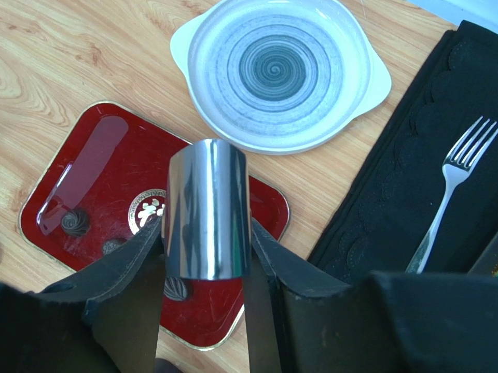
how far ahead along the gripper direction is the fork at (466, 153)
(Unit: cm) 14.7 cm.
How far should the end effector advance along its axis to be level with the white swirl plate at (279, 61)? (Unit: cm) 24.5 cm.
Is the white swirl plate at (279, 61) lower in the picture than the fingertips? No.
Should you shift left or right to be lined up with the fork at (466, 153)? Right.
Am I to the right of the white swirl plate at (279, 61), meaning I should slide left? No.
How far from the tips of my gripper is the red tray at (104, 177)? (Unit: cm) 23.0 cm.
